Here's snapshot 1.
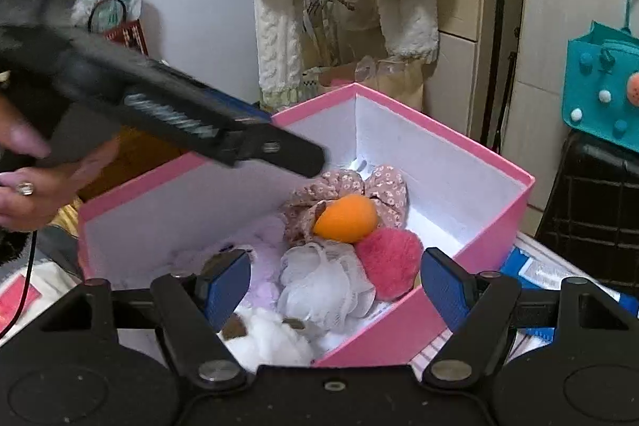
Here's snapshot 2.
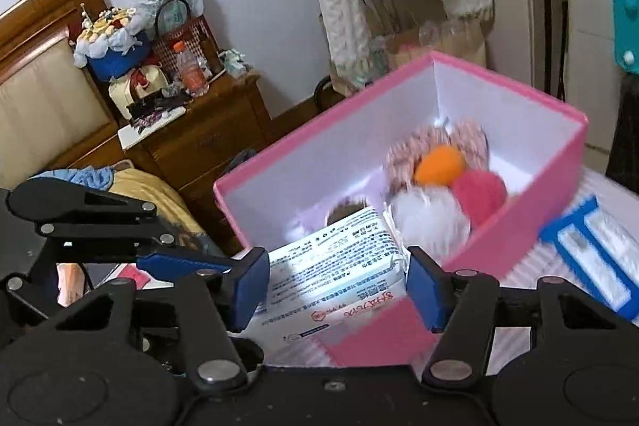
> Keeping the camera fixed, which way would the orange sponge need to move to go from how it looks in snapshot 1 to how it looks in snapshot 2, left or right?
right
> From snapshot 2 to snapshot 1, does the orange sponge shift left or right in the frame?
left
